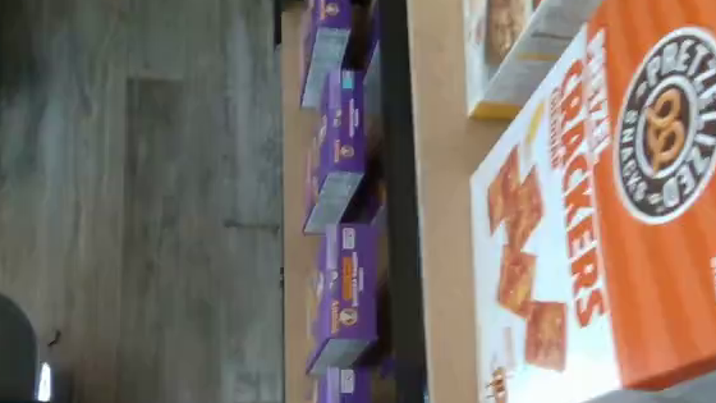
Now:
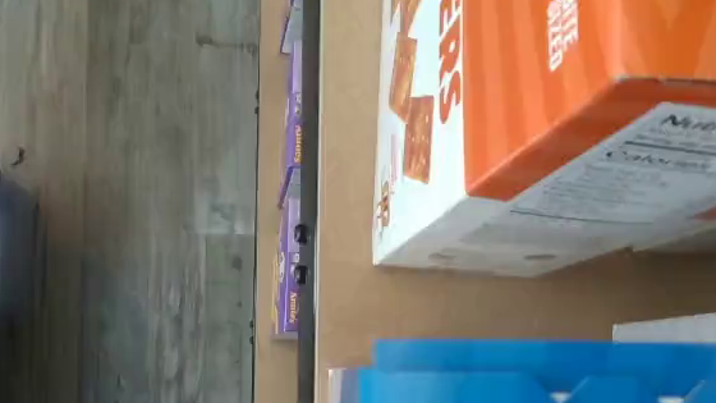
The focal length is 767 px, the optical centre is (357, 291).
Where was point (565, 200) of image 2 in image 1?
[706, 390]
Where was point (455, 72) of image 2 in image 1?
[595, 289]
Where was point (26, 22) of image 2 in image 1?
[65, 213]
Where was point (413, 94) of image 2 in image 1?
[535, 297]
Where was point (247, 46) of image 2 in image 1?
[269, 227]
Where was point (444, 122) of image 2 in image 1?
[583, 326]
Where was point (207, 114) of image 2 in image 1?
[234, 290]
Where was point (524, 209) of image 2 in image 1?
[666, 397]
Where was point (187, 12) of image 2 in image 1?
[214, 200]
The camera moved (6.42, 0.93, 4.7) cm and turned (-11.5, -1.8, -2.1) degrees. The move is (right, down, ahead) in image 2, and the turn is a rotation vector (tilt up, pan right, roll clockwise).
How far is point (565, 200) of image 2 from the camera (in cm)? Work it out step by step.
Same point in image 1: (706, 390)
Lens distortion: small
With the camera's turn undone = (706, 390) rotated by (11.5, 1.8, 2.1) degrees = (732, 249)
Disparity in x = 732 - 565 = 167 px
Pixels from centre = 732 - 357 = 375 px
Depth = (focal length * move right - pixels from centre * move ahead) / disparity = (767 * 6.42 - 375 * 4.7) / 167 = (4924.14 - 1762.5) / 167 = 3161.64 / 167 = 18.9 cm
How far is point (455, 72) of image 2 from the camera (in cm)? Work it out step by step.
Same point in image 1: (595, 289)
Lens distortion: small
With the camera's turn undone = (595, 289) rotated by (11.5, 1.8, 2.1) degrees = (630, 142)
Disparity in x = 630 - 455 = 175 px
Pixels from centre = 630 - 357 = 273 px
Depth = (focal length * move right - pixels from centre * move ahead) / disparity = (767 * 6.42 - 273 * 4.7) / 175 = (4924.14 - 1283.1) / 175 = 3641.04 / 175 = 20.8 cm
